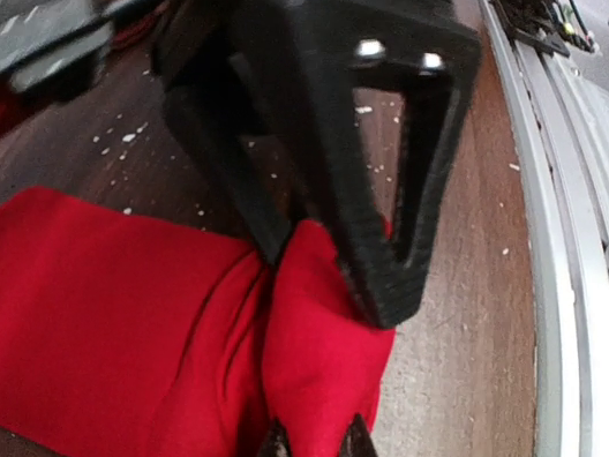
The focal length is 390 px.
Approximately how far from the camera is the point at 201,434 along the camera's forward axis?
0.294 feet

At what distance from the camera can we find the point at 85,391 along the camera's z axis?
0.305 ft

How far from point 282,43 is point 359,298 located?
5.9 centimetres

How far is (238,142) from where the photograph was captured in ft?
0.358

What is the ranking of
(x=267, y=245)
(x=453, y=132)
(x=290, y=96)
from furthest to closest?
(x=267, y=245), (x=453, y=132), (x=290, y=96)

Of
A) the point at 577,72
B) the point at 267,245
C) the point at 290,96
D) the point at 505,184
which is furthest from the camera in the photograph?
the point at 577,72

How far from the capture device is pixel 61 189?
0.446 feet

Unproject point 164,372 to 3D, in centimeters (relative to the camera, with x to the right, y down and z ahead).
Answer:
(-4.0, 4.0, 9.9)

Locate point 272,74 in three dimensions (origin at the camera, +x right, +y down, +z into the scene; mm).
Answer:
(-6, -28, 66)

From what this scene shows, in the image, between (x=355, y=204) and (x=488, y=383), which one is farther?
(x=488, y=383)

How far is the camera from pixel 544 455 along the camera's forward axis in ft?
0.341

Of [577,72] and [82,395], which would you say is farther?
[577,72]

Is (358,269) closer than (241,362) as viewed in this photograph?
Yes

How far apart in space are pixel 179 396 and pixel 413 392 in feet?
0.235

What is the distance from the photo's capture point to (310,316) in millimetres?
94

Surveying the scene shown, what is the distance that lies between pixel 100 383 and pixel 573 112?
0.314 meters

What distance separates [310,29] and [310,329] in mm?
66

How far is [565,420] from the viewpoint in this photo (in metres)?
0.111

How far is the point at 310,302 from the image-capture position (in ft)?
0.316

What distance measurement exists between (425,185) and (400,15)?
0.132 ft

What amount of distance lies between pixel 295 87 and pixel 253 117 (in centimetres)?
5.1

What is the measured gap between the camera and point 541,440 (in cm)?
10.7

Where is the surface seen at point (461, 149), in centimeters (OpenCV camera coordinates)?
(7.9, -4.0, 18.1)
